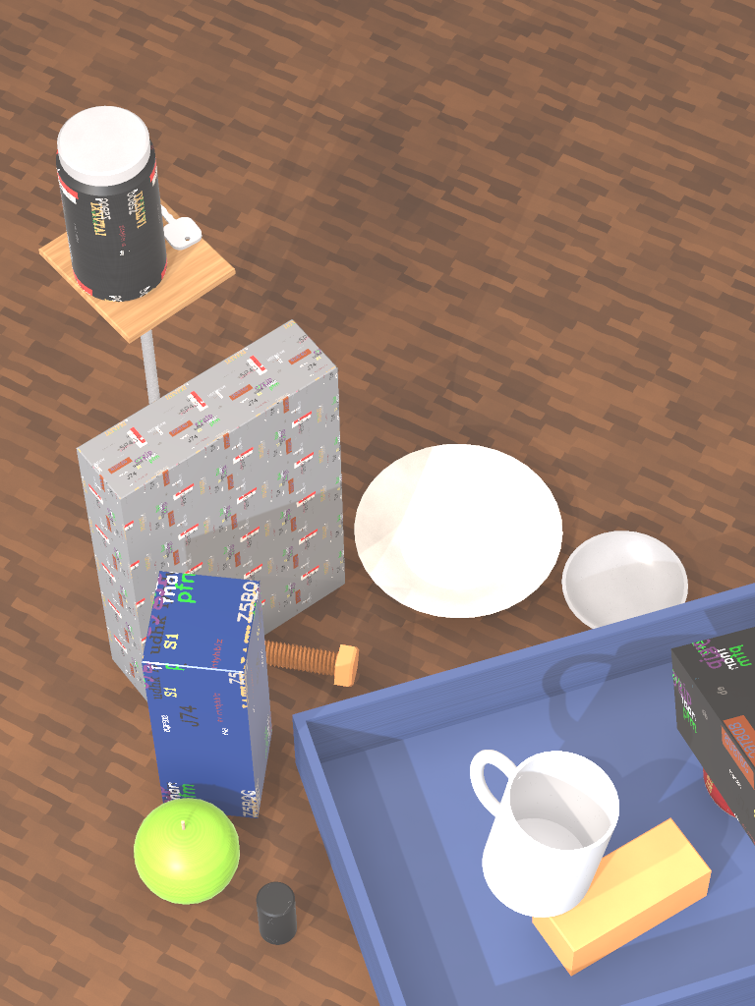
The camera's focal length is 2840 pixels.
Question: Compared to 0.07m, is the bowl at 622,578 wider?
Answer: yes

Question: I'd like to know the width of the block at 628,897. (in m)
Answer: 0.06

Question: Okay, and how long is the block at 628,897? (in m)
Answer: 0.13

